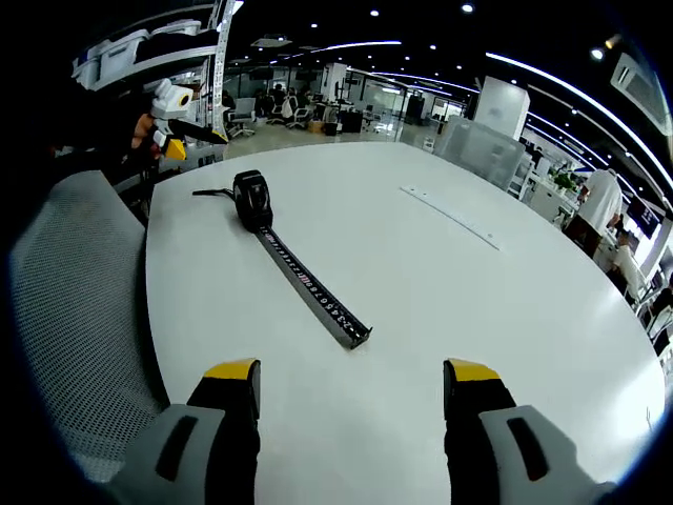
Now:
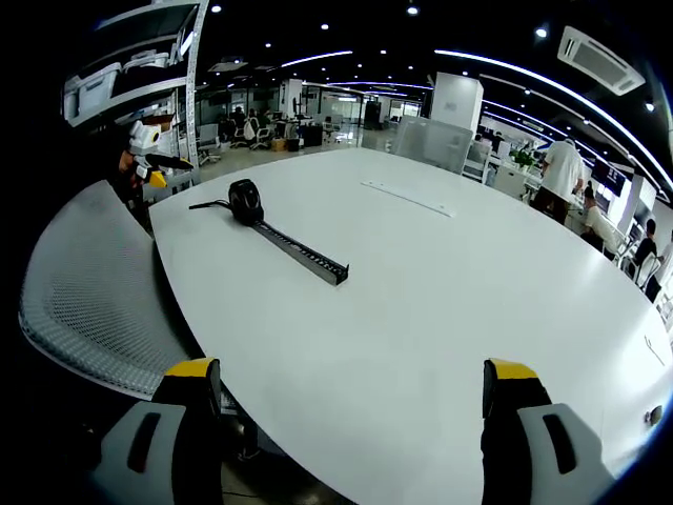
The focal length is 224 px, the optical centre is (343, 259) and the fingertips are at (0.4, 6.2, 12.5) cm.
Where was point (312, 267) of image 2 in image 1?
[322, 316]
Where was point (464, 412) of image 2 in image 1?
out of view
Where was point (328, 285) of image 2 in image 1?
[340, 347]
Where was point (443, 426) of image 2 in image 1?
out of view
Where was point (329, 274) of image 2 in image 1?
[343, 332]
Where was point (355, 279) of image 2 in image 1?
[377, 340]
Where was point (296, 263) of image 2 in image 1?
[302, 303]
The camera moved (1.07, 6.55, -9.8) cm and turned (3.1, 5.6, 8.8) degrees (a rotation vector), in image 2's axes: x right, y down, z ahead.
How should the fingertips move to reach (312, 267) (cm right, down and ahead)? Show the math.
Same point in image 1: (322, 316)
Lens distortion: small
Without the rotation = (322, 316) rotated by (-3.1, -5.6, -8.8) degrees = (309, 334)
Disparity in y = 334 - 267 = 67 px
Pixels from centre = 334 - 259 = 75 px
Depth = (focal length · move down - pixels from centre · move ahead) / disparity = (224 · 6.55 - 75 · (-9.8)) / 67 = (1467.2 - (-735)) / 67 = 2202.2 / 67 = 32.9 cm
Right of the camera = (x - centre x) · depth / focal length = (312 - 343) · 32.9 / 224 = -4.6 cm
Down from the camera = (y - centre y) · depth / focal length = (267 - 259) · 32.9 / 224 = 1.2 cm
From the fingertips = (right, down, depth) - fingertips = (-4.6, 1.2, 32.9) - (0.4, 6.2, 12.5) = (-5.0, -5.0, 20.4) cm
Between the fingers? no
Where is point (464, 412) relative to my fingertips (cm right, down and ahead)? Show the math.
Same point in image 1: out of view, so can't triangulate
Depth ≈ 16.7 cm
Right of the camera ≈ 12.6 cm
Down from the camera ≈ 16.1 cm
From the fingertips = (right, down, depth) - fingertips = (12.6, 16.1, 16.7) - (0.4, 6.2, 12.5) = (12.2, 9.9, 4.2) cm
Between the fingers? no
